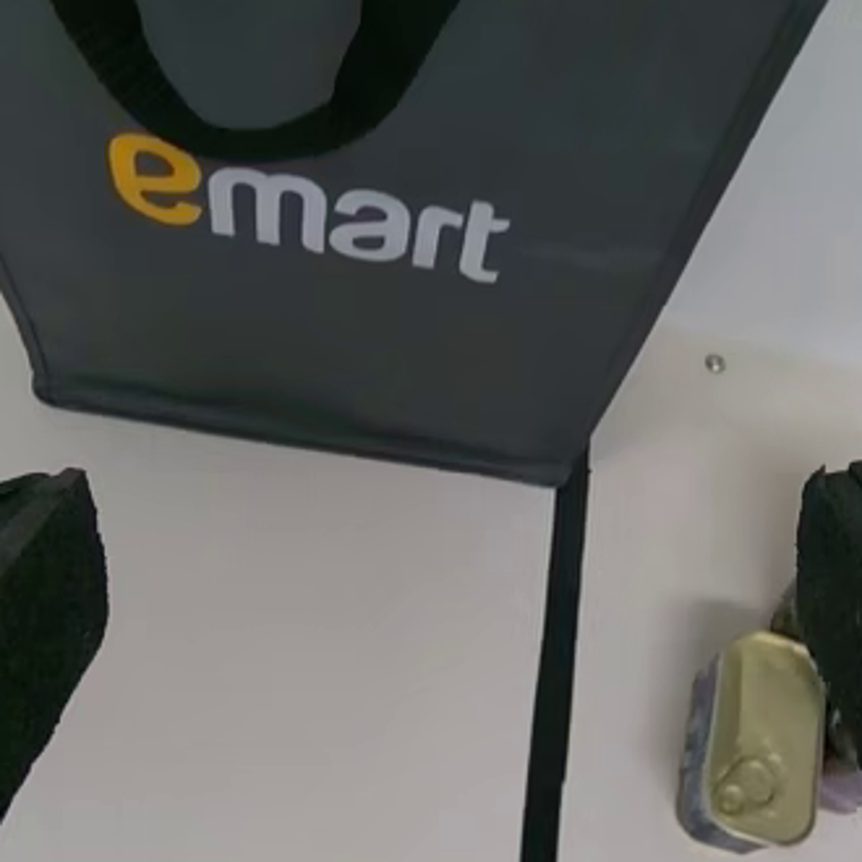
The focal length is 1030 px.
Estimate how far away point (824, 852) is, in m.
0.520
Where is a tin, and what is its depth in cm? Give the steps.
Location: (764, 719)
Opposite edges: (689, 735), (821, 750)
Size in pixels = √((821 - 689)² + (750 - 735)²) = 133 px
True size ≈ 6.4 cm
Depth = focal length · true size / size in pixels = 1030 · 6.4 / 133 = 49.6 cm
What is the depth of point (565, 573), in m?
0.566
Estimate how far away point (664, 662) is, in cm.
55.3
